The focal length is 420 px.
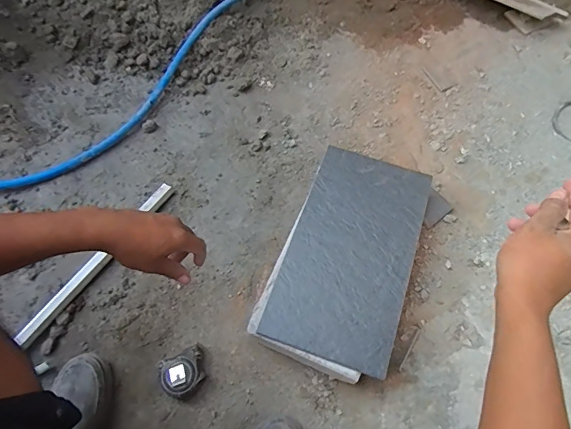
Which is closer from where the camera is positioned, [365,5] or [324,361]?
[324,361]

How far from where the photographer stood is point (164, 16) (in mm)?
1107

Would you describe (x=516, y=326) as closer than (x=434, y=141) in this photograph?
Yes

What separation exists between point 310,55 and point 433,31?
0.34m

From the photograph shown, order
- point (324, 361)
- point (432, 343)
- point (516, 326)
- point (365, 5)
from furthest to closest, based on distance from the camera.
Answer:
point (365, 5), point (432, 343), point (324, 361), point (516, 326)

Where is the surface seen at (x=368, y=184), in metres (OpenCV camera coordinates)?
(0.163, -0.058, 0.828)

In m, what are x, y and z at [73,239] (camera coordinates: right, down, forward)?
(-0.219, 0.025, 0.436)

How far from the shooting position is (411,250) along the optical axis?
0.76m

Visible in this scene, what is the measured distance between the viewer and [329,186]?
0.83 m

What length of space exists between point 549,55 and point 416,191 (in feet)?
2.00

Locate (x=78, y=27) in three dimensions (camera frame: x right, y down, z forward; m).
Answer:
(-0.544, -0.491, 1.112)

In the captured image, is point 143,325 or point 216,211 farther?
point 216,211

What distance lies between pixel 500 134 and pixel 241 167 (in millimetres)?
600

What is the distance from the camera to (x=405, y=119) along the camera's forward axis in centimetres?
100.9

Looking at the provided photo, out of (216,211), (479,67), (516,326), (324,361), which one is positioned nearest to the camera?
(516,326)

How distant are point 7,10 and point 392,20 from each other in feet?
3.38

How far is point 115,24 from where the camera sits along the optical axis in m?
1.11

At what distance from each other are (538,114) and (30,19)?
4.325 feet

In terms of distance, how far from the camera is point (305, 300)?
722 mm

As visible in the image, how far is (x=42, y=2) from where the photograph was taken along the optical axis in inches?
45.14

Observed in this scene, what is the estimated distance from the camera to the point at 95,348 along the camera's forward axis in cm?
77.6

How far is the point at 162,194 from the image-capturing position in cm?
92.3

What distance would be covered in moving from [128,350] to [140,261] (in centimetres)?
37.9
